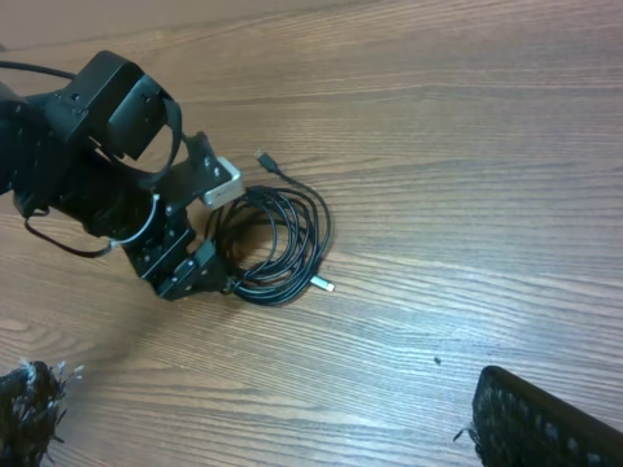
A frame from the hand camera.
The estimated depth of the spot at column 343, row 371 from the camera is 43.0 centimeters.
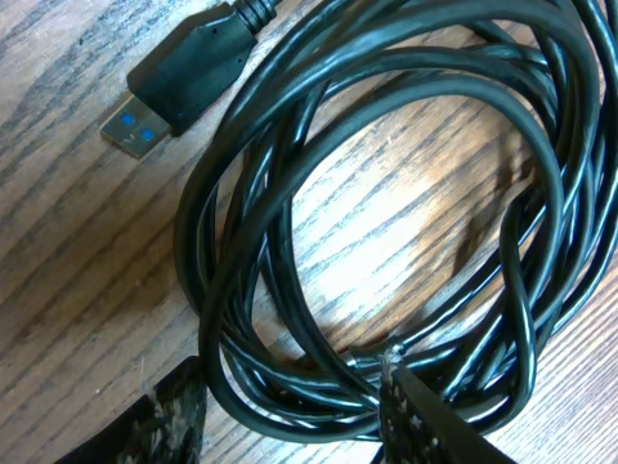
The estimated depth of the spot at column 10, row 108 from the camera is 9.8 centimeters.
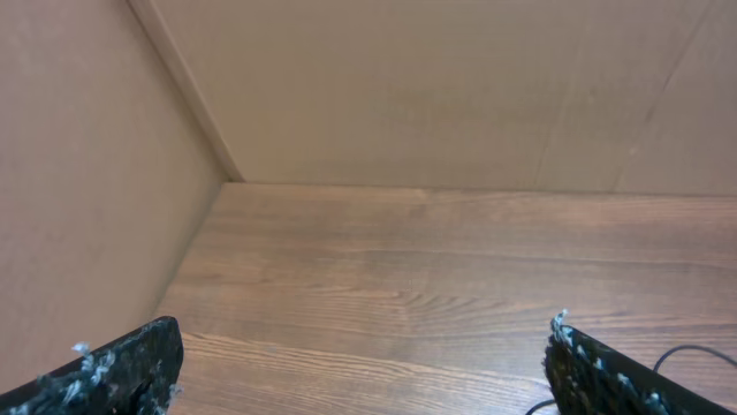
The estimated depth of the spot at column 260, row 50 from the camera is 65.6 centimeters.
